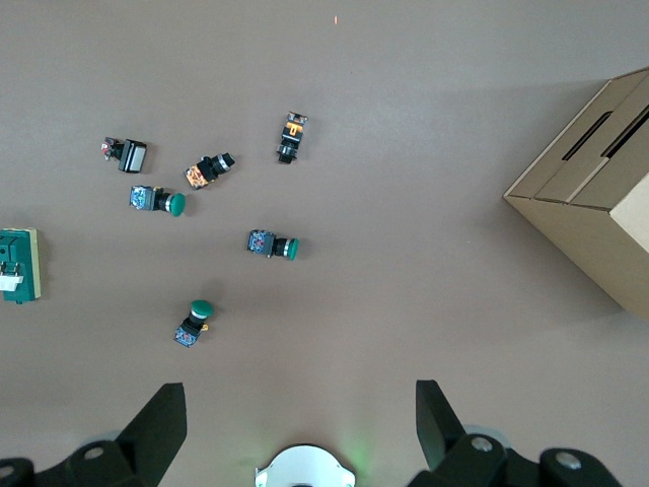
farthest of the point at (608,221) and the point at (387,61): the point at (387,61)
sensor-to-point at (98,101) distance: 61.8 centimeters
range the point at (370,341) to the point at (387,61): 46.4 centimeters
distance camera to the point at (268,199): 64.7 centimeters
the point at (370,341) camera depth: 69.5 centimeters
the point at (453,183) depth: 64.2 centimeters
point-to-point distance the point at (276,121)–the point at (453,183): 30.4 centimeters
